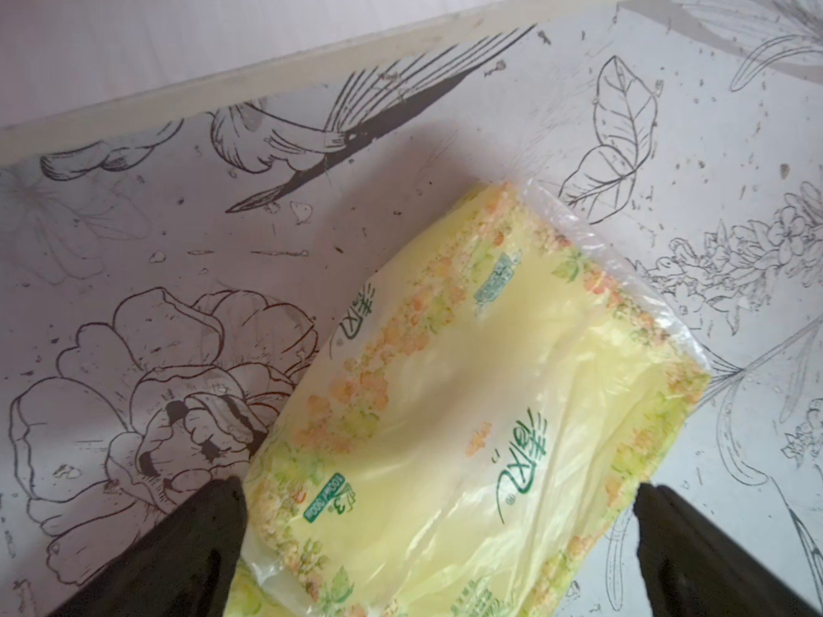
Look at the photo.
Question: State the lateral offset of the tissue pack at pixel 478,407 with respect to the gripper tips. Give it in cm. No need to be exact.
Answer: Right 1 centimetre.

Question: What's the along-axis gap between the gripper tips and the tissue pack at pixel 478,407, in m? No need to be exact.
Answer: 0.03 metres.

